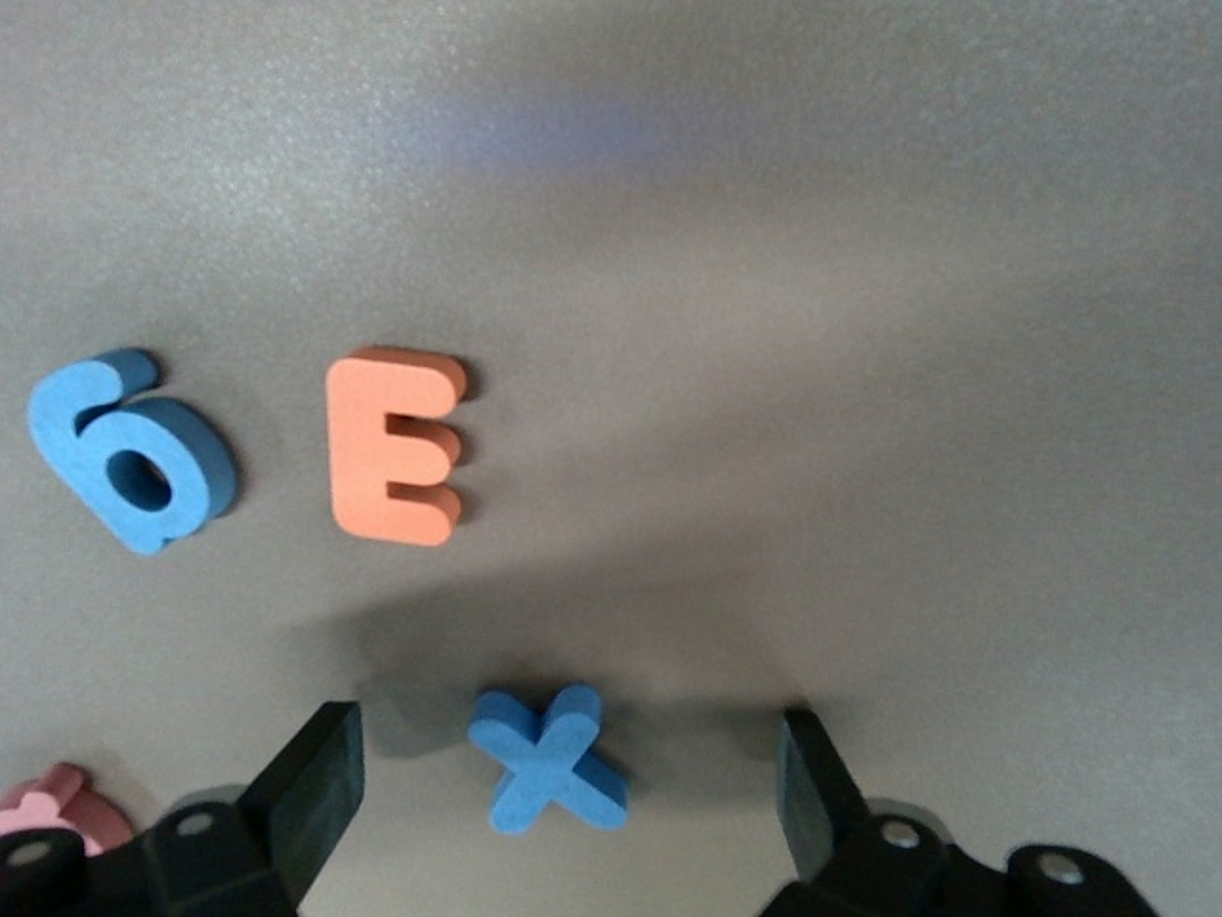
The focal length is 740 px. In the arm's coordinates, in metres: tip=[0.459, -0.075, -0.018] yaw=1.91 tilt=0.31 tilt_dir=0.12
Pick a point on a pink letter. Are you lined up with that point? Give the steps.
Pink letter: pixel (50, 807)
Going straight down, the gripper lands at: (570, 746)
Gap right in the picture ≈ -0.113 m
Gap up in the picture ≈ -0.008 m
Picture right, in the arm's axes = (cos(yaw), sin(yaw)) = (cos(1.91), sin(1.91)) = (-0.333, 0.943)
Picture up, in the arm's axes = (-sin(yaw), cos(yaw)) = (-0.943, -0.333)
Move = gap right × picture right + gap up × picture up = -0.113 × (-0.333, 0.943) + (-0.008) × (-0.943, -0.333) = (0.045, -0.104) m
Target = tip + move = (0.459, -0.075) + (0.045, -0.104) = (0.504, -0.179) m
Distance to move = √(0.045² + (-0.104)²) = 0.113 m
Lined up (within 0.02 m)? 0.113 ≥ 0.02, so no
